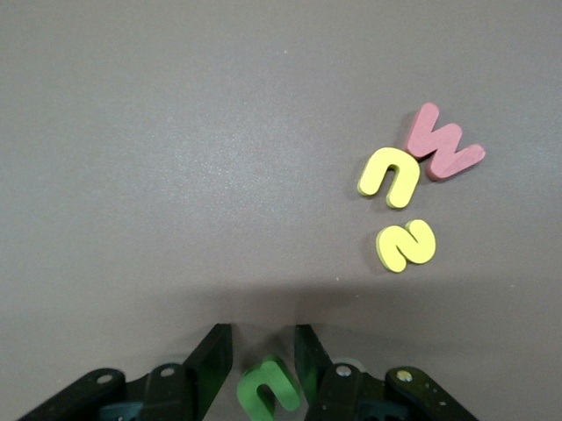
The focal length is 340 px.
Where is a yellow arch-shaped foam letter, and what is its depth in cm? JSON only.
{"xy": [392, 158], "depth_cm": 15.2}
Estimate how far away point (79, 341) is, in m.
0.16
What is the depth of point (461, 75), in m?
0.16
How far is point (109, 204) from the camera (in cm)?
16.1
